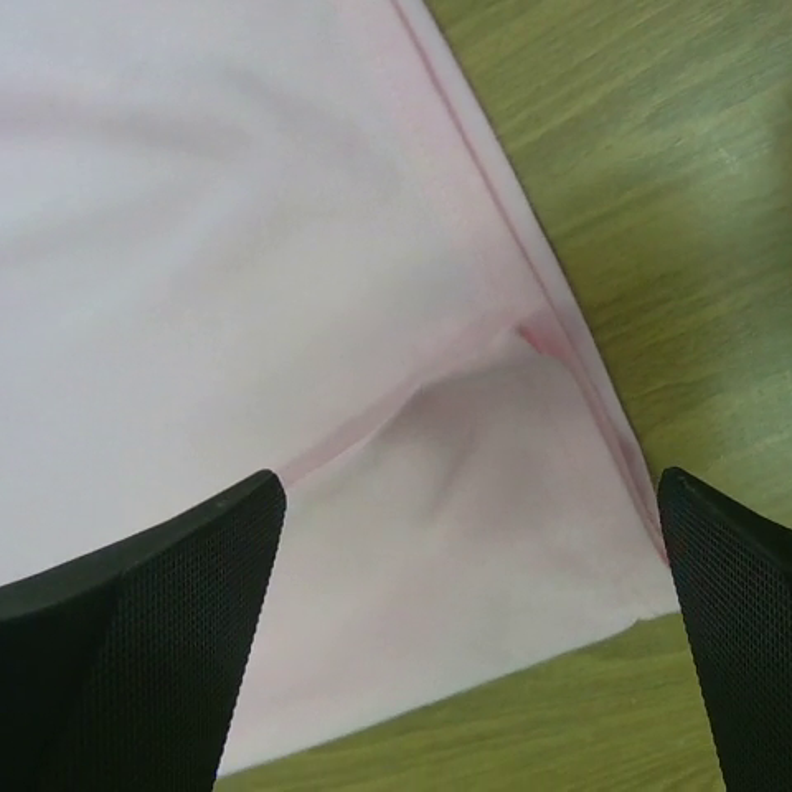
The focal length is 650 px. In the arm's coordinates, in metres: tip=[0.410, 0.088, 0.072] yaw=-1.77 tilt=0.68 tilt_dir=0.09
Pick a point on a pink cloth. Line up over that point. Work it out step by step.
Pink cloth: pixel (254, 246)
Where the gripper would land: (514, 421)
Offset right in the picture: about -0.083 m
Offset up in the picture: about 0.055 m
Picture right, in the arm's axes = (cos(yaw), sin(yaw)) = (cos(-1.77), sin(-1.77)) = (-0.198, -0.980)
Picture up, in the arm's axes = (-sin(yaw), cos(yaw)) = (0.980, -0.198)
Move = offset right * picture right + offset up * picture up = -0.083 * (-0.198, -0.980) + 0.055 * (0.980, -0.198) = (0.070, 0.070) m
Target = tip + move = (0.410, 0.088) + (0.070, 0.070) = (0.480, 0.158) m
Length of the move = sqrt(0.070^2 + 0.070^2) = 0.099 m
Already lined up (within 0.02 m)? 0.099 >= 0.02, so no
